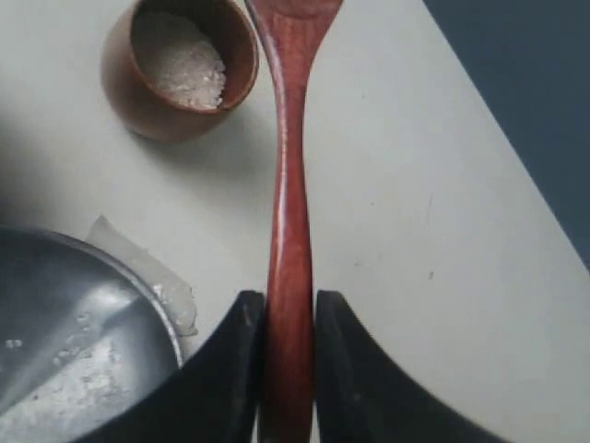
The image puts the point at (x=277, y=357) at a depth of 4.0 inches.
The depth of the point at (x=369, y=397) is 2.8 inches.
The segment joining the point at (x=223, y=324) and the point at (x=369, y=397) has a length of 1.5 inches.
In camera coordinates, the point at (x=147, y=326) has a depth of 10.3 inches.
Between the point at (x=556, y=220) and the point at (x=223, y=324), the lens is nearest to the point at (x=223, y=324).
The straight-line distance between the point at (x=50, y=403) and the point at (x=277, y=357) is 7.7 inches.
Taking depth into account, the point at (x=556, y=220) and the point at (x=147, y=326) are 17.6 inches apart.
